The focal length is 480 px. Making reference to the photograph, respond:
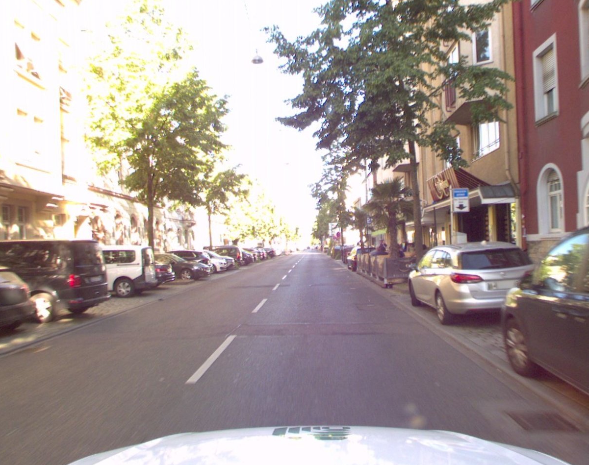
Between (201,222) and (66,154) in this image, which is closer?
(66,154)

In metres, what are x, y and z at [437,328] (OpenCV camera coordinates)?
(2.57, 1.72, 8.46)

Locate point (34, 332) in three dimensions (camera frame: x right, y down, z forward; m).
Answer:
(-5.21, 2.00, 9.61)

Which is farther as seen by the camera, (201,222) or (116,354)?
(201,222)

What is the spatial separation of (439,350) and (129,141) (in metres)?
15.9

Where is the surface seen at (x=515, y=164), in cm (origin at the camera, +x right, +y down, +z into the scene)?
(772, -232, 1650)

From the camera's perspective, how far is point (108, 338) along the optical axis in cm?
869

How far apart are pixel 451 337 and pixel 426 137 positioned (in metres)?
9.38

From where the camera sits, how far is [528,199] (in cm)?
1563

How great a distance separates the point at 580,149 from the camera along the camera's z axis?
1254 centimetres

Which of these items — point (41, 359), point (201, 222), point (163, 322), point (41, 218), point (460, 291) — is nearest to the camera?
point (41, 359)

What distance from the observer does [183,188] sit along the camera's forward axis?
78.6 feet

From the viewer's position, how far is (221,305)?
1294cm

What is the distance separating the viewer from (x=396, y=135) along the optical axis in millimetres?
13393

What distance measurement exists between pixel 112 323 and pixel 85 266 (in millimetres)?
1748

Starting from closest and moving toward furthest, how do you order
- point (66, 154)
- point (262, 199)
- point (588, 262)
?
1. point (588, 262)
2. point (66, 154)
3. point (262, 199)

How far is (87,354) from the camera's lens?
23.8ft

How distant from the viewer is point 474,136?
68.6 ft

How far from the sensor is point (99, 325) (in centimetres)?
1038

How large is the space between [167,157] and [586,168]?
15.9 meters

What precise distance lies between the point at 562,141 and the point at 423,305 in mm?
6588

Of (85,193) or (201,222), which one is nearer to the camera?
(85,193)

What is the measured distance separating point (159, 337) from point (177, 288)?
11.2 m
